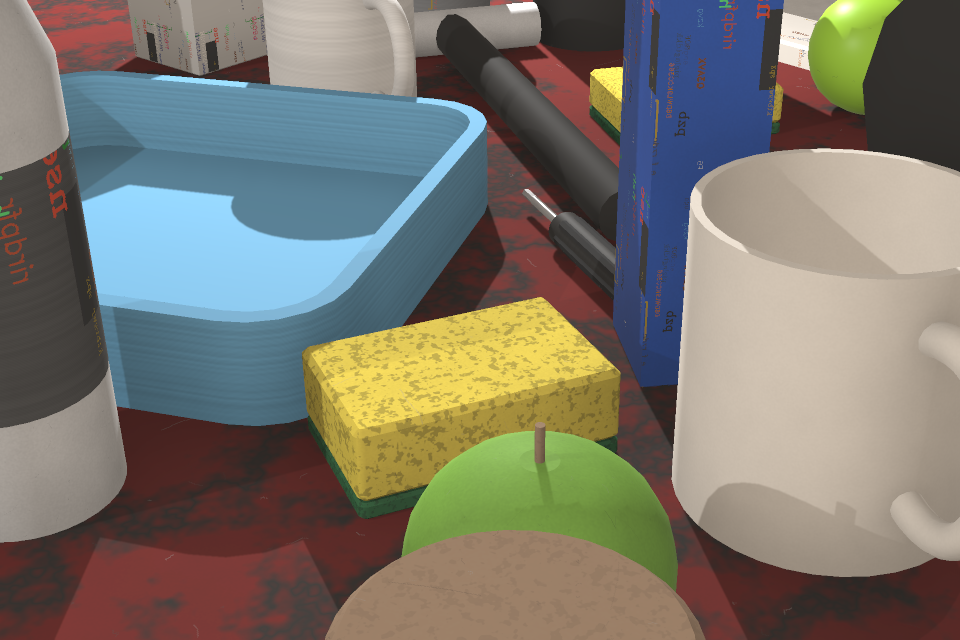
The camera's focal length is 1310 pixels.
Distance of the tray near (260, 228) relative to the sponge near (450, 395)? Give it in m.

Roughly 0.211 m.

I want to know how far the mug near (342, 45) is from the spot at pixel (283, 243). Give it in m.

Roughly 0.135 m.

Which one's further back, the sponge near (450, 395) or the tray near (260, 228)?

The tray.

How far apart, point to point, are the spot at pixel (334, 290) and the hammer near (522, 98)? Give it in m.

Roughly 0.253 m.

